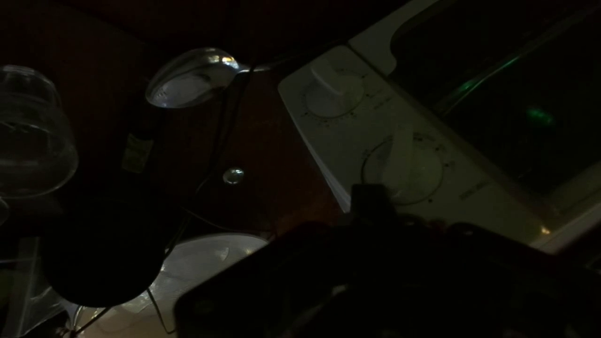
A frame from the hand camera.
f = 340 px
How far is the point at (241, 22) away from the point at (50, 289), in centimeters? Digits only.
24.8

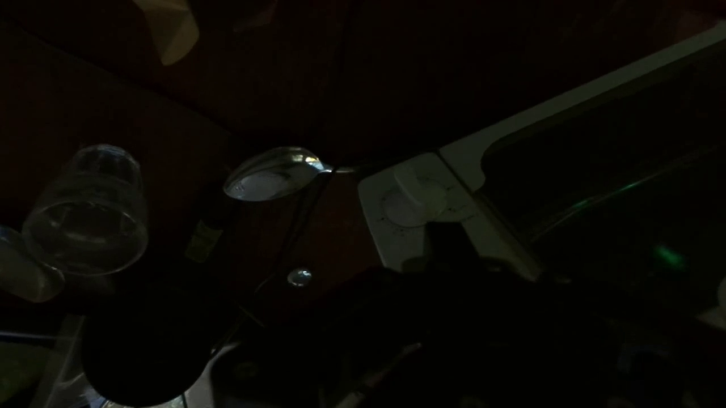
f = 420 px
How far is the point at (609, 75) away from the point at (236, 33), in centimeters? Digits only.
25.7

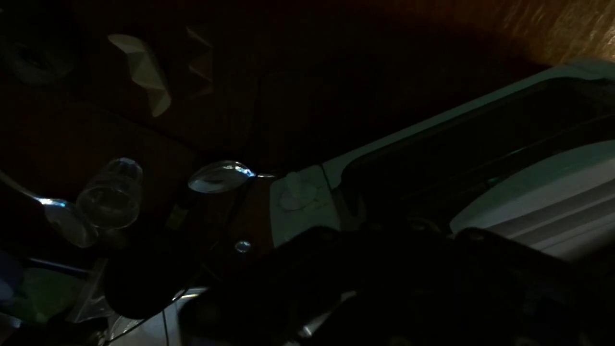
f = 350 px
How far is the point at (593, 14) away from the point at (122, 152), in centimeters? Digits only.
51.9

